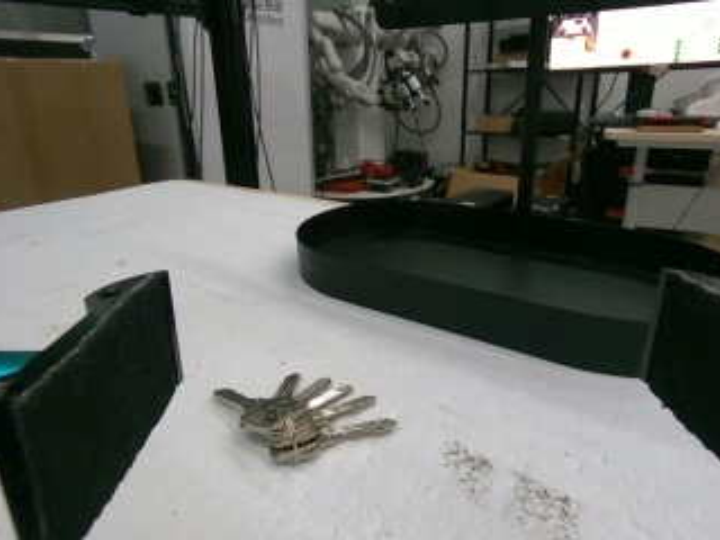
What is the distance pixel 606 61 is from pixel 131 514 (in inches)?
66.52

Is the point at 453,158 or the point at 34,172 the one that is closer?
the point at 34,172

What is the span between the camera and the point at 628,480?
0.565 ft

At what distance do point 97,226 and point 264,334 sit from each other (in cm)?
33.2

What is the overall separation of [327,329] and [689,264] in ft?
0.780

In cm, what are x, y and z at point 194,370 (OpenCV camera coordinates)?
(-8.4, 5.1, 24.6)

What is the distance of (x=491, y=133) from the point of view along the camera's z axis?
2.906 meters

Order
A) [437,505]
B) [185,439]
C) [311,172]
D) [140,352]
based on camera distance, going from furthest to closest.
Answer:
[311,172]
[185,439]
[437,505]
[140,352]

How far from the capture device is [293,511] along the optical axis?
0.164 meters

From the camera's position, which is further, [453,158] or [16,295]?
[453,158]

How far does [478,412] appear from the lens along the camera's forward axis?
0.210 meters

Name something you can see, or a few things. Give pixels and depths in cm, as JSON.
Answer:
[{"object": "tray", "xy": [511, 275], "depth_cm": 34.9}, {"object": "keys", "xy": [302, 415], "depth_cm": 19.9}]

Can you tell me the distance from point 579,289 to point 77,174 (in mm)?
1781

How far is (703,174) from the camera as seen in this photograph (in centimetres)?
154.8

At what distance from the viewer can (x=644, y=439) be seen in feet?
0.627

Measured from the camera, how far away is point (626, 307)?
11.72 inches

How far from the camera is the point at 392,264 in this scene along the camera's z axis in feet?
1.230

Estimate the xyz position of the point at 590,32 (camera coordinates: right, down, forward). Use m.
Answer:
(0.688, -0.709, 1.452)
